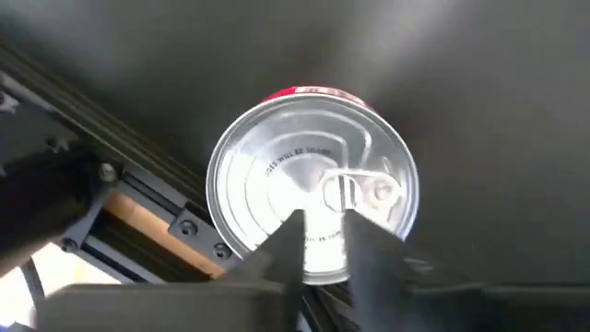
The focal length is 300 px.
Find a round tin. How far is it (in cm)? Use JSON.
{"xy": [312, 156], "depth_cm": 11.7}
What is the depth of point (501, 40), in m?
0.130
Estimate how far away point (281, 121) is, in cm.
11.2
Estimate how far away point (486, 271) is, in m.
0.180
